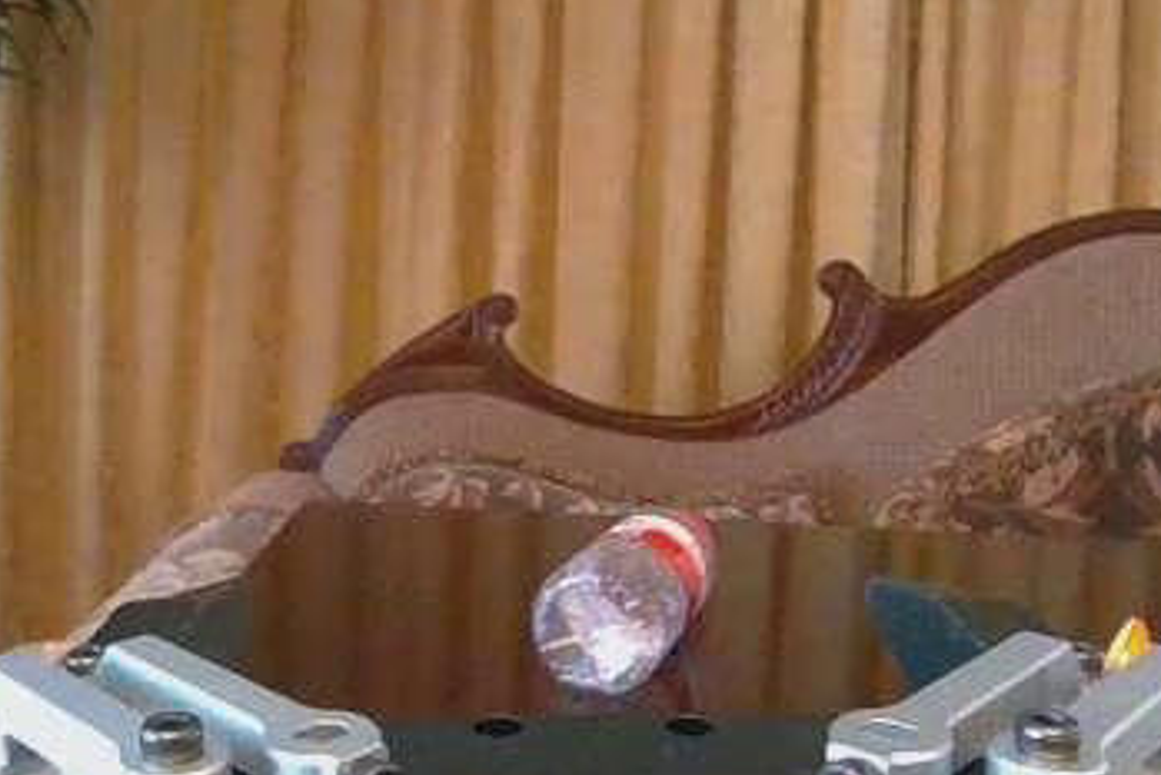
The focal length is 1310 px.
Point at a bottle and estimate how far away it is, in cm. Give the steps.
Position in the image: (620, 600)
Edges: (579, 549), (673, 643)
Apparent size = √((673 - 579)² + (643 - 549)²) = 133 px
Real size ≈ 6.1 cm
Distance = focal length × real size / apparent size = 1310 × 6.1 / 133 = 60.1 cm
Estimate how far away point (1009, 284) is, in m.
2.106
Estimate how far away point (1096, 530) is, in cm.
180.7
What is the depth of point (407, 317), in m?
2.651
